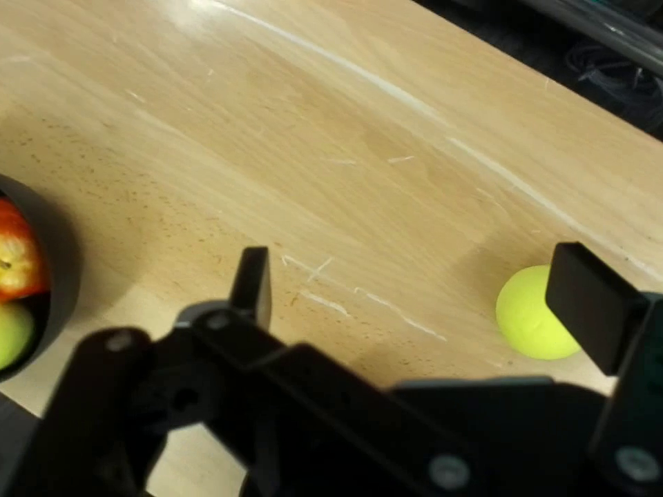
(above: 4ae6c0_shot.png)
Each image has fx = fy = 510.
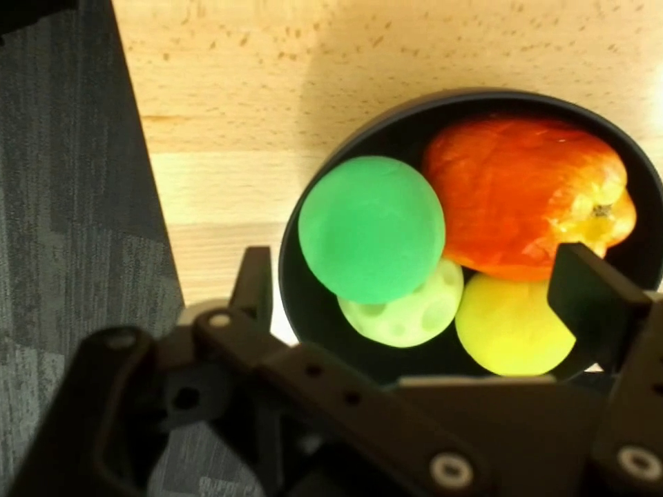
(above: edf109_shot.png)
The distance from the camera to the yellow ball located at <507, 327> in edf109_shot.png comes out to 23.5 cm.
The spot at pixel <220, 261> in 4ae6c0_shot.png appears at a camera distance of 40.7 cm.
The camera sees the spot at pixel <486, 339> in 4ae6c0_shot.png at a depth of 37.2 cm.
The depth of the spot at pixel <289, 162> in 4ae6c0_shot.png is 38.2 cm.
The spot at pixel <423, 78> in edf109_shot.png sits 24.2 cm from the camera.
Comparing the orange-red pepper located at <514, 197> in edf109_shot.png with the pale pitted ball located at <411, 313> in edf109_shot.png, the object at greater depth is the pale pitted ball.
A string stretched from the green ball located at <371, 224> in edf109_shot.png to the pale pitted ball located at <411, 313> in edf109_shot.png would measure 6.2 cm.
